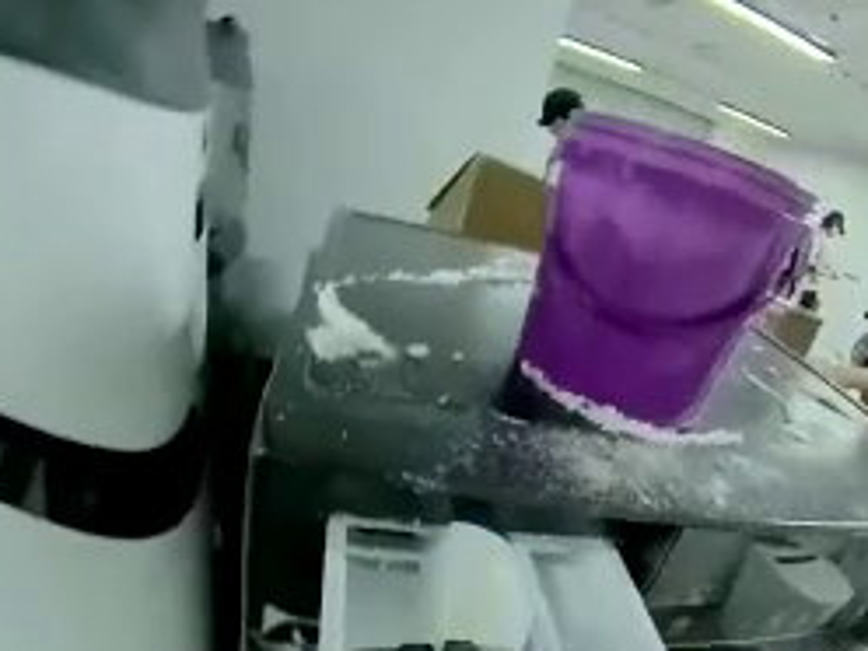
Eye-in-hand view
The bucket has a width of 12.9 cm.
